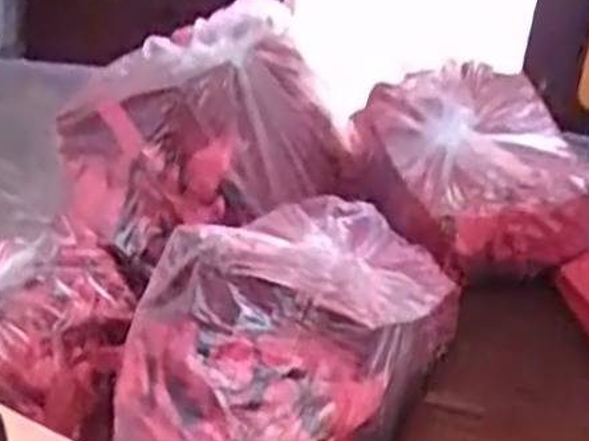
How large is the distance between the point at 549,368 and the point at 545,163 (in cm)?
16.7

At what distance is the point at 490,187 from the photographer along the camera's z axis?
728 mm

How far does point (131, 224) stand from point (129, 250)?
0.080 ft

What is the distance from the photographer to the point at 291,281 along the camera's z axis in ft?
1.83

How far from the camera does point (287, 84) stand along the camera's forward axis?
2.489 ft

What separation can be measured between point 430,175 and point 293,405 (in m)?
0.28

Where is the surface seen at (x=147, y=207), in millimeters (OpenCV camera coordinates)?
(-110, -10, 715)

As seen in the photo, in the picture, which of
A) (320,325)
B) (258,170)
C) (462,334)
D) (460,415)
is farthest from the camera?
(258,170)

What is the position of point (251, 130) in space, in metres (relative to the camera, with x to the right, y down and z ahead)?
(-0.034, -0.071, 0.757)

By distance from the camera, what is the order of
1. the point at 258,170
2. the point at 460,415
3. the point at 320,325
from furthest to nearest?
the point at 258,170
the point at 460,415
the point at 320,325

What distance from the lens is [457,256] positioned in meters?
0.73

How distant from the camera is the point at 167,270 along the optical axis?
1.936 feet

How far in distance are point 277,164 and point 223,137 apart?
0.236ft

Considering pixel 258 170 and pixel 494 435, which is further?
pixel 258 170

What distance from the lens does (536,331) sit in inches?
27.63

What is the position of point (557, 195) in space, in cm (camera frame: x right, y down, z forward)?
(19.4, -1.9, 73.0)

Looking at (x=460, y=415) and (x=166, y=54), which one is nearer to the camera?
(x=460, y=415)

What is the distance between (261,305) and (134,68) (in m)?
0.26

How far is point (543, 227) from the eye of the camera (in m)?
0.71

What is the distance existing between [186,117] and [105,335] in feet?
0.56

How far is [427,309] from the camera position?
1.992 ft

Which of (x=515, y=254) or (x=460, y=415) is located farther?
(x=515, y=254)

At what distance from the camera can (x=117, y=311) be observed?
668mm
